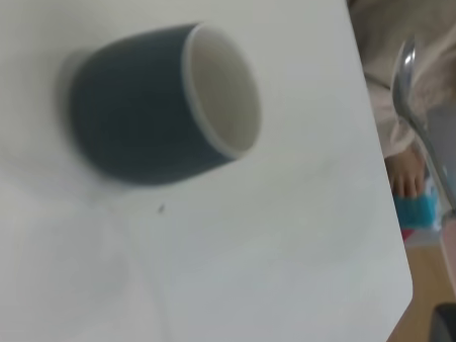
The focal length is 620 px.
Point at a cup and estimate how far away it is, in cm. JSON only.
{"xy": [164, 102], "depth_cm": 32.8}
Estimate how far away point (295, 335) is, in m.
0.563
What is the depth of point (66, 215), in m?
0.350
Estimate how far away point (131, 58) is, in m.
0.342
